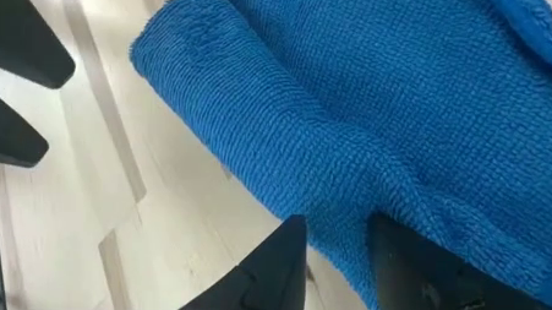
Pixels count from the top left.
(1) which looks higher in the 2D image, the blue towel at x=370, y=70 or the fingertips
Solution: the blue towel at x=370, y=70
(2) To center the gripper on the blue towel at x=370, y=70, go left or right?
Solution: right
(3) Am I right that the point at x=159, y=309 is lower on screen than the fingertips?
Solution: yes
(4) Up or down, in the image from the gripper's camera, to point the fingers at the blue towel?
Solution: up
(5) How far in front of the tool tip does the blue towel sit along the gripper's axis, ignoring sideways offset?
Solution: 2.9cm
